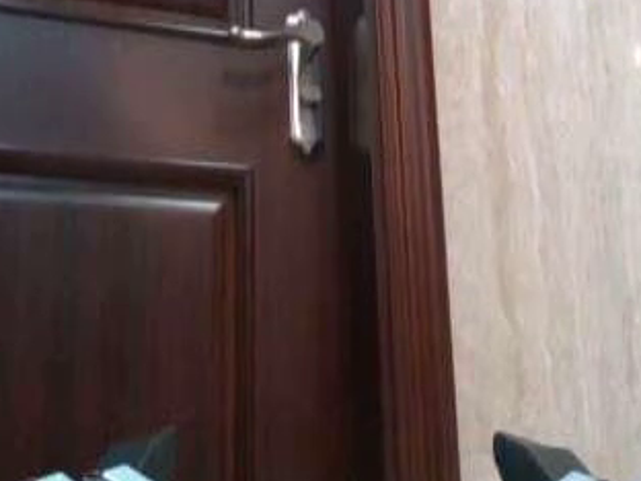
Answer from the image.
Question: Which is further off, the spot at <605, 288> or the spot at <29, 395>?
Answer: The spot at <605, 288>.

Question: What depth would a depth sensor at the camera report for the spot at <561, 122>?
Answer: 31.9 inches.

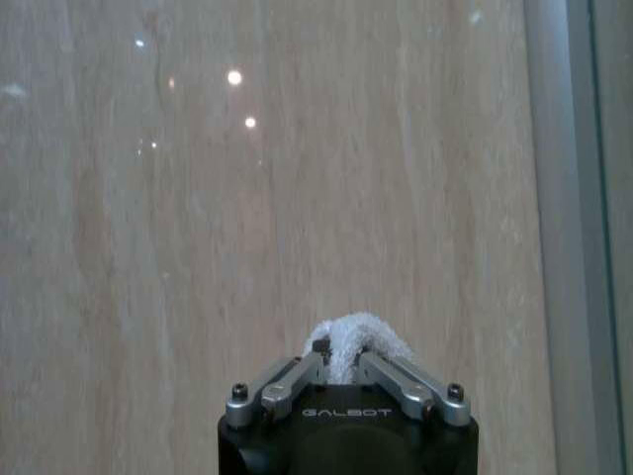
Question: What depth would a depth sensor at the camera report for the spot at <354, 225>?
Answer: 10.0 inches.

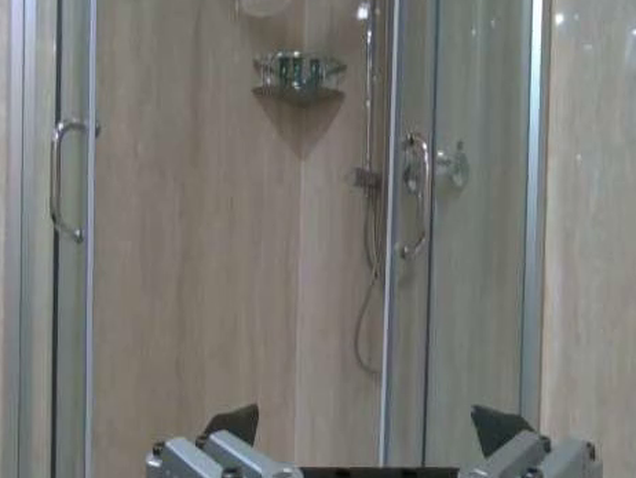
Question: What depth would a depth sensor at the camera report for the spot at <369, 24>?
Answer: 52.8 inches.

